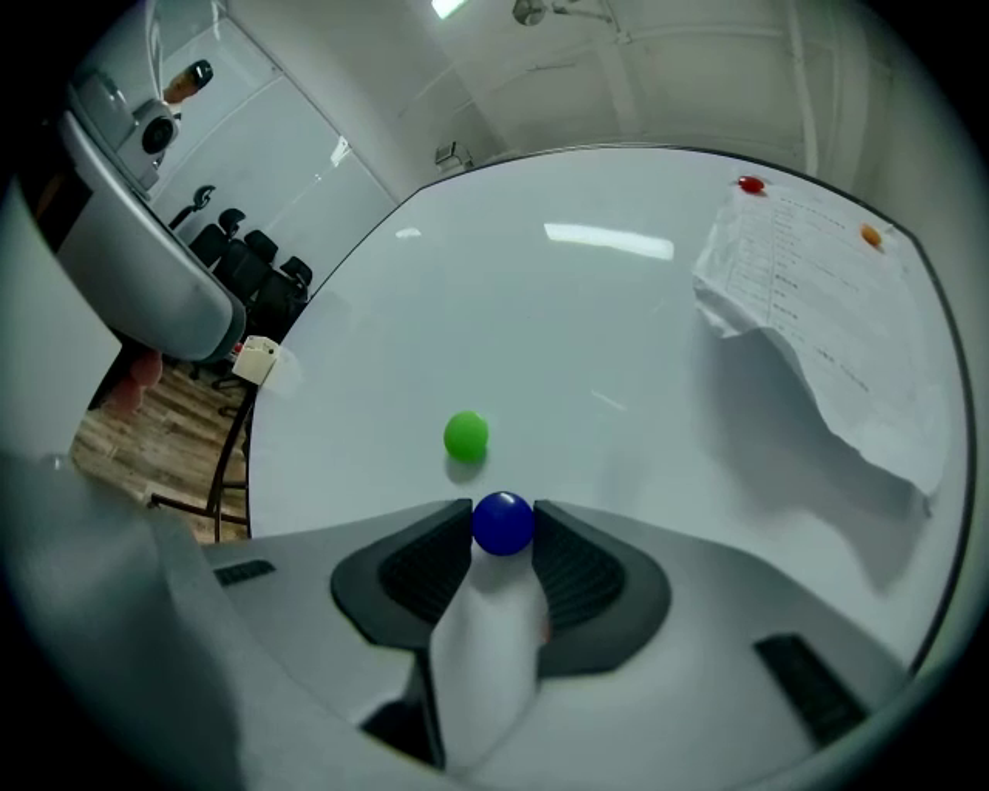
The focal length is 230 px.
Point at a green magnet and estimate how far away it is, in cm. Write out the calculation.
Position in the image: (465, 436)
Opposite edges: (466, 411), (466, 464)
Apparent size = 464 − 411 = 53 px
Real size ≈ 3.0 cm
Depth = focal length × real size ÷ apparent size = 230 × 3.0 ÷ 53 = 13.0 cm
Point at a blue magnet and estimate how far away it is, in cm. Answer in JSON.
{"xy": [504, 522], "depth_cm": 10.6}
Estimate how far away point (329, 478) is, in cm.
18.3
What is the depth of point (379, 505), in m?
0.15
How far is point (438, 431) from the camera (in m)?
0.15
